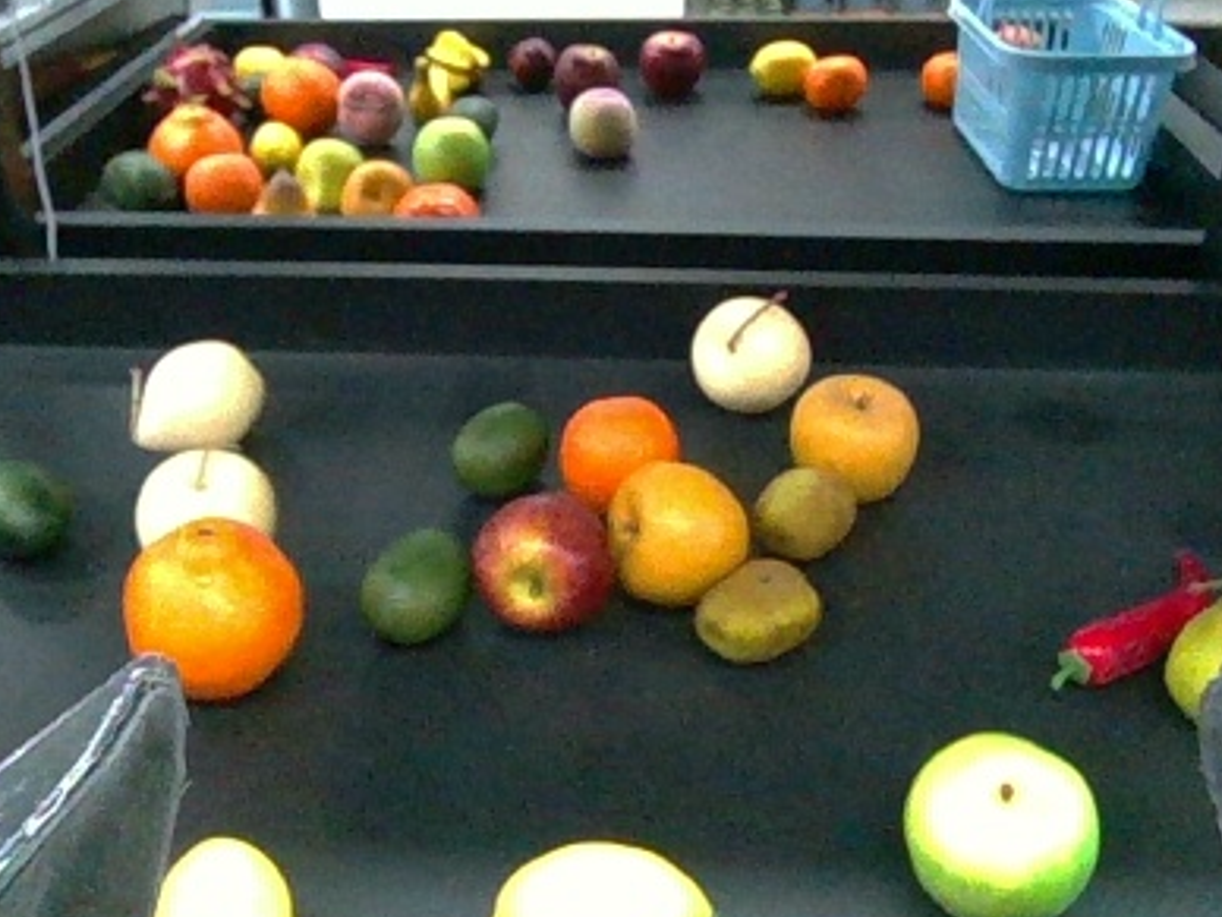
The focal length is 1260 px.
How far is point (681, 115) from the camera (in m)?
1.553
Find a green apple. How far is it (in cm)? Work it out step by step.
Location: (996, 817)
Edges: (905, 831), (1097, 831)
Apparent size = 1097 - 905 = 192 px
Actual size ≈ 8.1 cm
Distance from the camera = focal length · actual size / apparent size = 1260 · 8.1 / 192 = 53.2 cm
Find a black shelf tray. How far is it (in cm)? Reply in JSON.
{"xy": [1107, 423], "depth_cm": 92.3}
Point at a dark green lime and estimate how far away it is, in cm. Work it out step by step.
Location: (414, 584)
Edges: (414, 534), (414, 644)
Apparent size = 644 - 534 = 110 px
Actual size ≈ 6.4 cm
Distance from the camera = focal length · actual size / apparent size = 1260 · 6.4 / 110 = 73.3 cm
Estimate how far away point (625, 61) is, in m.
1.694
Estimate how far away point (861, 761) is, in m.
0.646
